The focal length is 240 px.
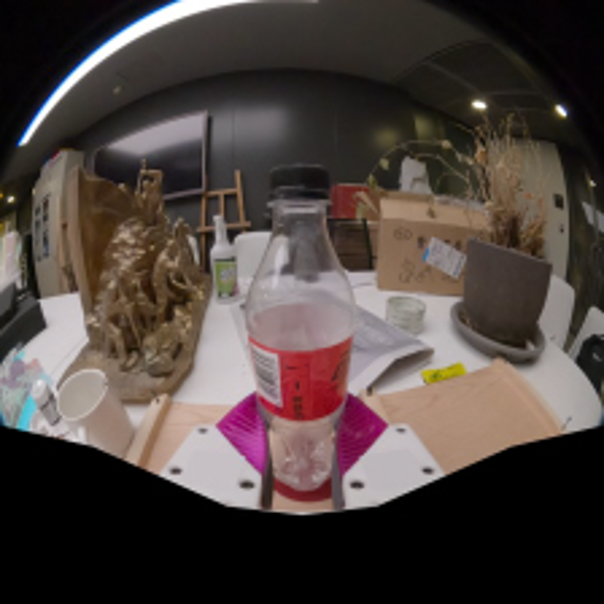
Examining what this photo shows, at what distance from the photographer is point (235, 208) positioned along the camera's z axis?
2024 millimetres

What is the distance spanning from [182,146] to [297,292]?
240.5 cm

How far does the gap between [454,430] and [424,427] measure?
0.042 m

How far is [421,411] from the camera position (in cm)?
24.7

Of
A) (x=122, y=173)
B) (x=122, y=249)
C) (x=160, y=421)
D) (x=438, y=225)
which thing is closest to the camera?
(x=160, y=421)

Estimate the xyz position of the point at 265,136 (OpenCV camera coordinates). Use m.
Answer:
(-0.359, -1.558, 1.809)

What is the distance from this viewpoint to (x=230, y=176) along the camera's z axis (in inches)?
74.75

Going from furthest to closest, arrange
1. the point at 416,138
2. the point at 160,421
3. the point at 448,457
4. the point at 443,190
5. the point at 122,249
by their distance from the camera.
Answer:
the point at 443,190
the point at 416,138
the point at 122,249
the point at 160,421
the point at 448,457

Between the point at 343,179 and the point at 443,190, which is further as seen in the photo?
the point at 443,190

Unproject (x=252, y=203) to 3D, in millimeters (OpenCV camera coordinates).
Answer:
(-476, -900, 2022)

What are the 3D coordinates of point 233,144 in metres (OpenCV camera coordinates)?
(-0.662, -1.474, 1.785)

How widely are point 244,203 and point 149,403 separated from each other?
2073 millimetres

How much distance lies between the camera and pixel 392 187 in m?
2.151

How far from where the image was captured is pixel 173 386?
279 millimetres

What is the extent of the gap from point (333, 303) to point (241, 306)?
49.4 centimetres

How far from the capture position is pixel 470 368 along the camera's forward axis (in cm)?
30.9

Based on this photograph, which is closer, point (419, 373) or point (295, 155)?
point (419, 373)

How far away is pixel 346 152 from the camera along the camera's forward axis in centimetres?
197.2

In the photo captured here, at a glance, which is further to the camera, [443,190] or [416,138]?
[443,190]

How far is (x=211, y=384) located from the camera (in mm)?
311

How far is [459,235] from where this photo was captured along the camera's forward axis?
54.2cm

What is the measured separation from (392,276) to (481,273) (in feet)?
1.067

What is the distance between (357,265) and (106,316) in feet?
6.199
